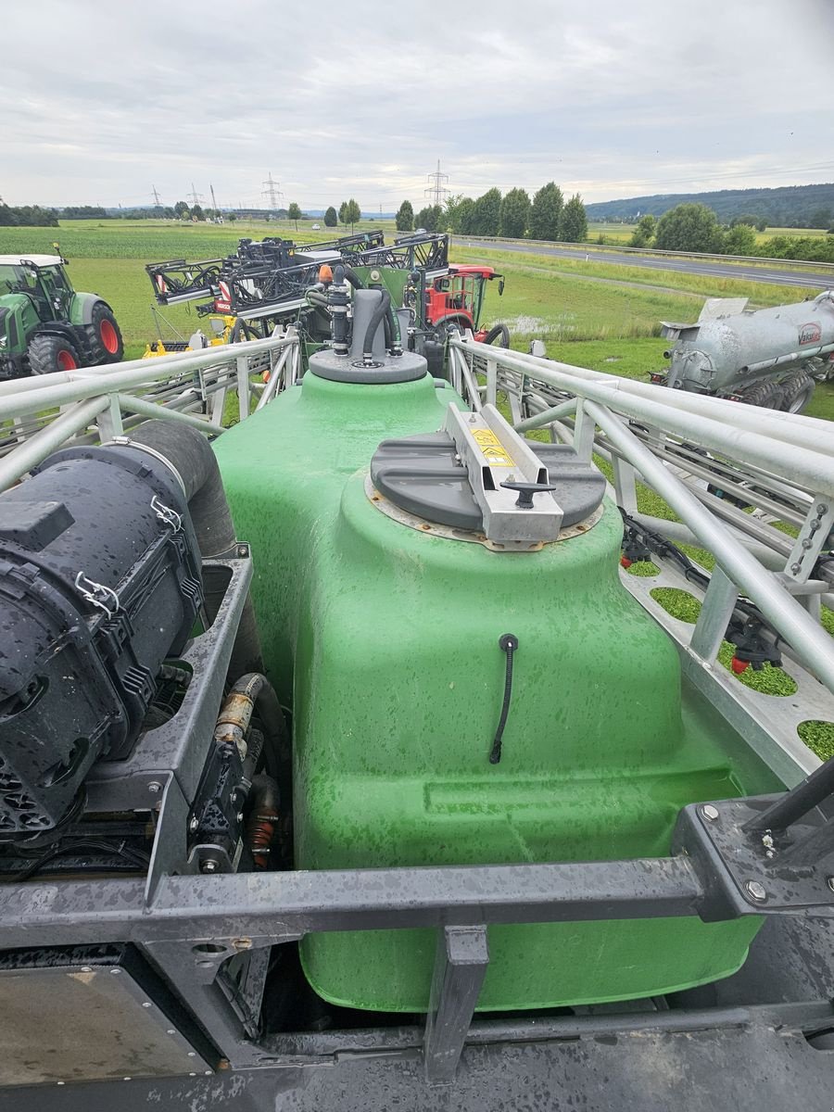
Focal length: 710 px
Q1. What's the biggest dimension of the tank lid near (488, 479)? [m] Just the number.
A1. 0.47

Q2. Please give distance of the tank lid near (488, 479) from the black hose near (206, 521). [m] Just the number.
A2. 0.68

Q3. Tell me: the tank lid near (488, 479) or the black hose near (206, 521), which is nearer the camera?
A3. tank lid

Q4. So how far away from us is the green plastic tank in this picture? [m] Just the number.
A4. 1.27

